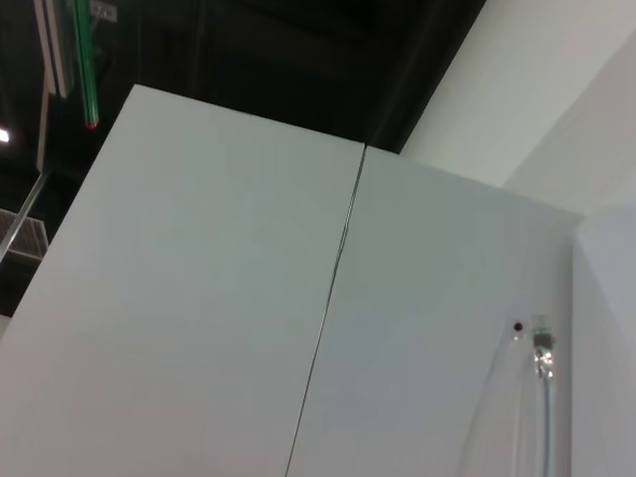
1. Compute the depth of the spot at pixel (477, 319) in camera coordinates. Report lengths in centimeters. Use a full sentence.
Relative to the camera, the spot at pixel (477, 319) sits at a depth of 86.8 centimeters.
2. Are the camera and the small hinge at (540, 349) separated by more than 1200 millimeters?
No.
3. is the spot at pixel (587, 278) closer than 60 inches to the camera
Yes.
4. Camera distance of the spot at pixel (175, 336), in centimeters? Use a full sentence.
The camera sees the spot at pixel (175, 336) at a depth of 81.5 centimeters.
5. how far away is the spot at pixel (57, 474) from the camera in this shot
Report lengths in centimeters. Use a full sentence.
The spot at pixel (57, 474) has a depth from the camera of 72.7 centimeters.
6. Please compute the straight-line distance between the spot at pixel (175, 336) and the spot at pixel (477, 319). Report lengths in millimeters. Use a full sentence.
The Euclidean distance from the spot at pixel (175, 336) to the spot at pixel (477, 319) measures 394 millimeters.
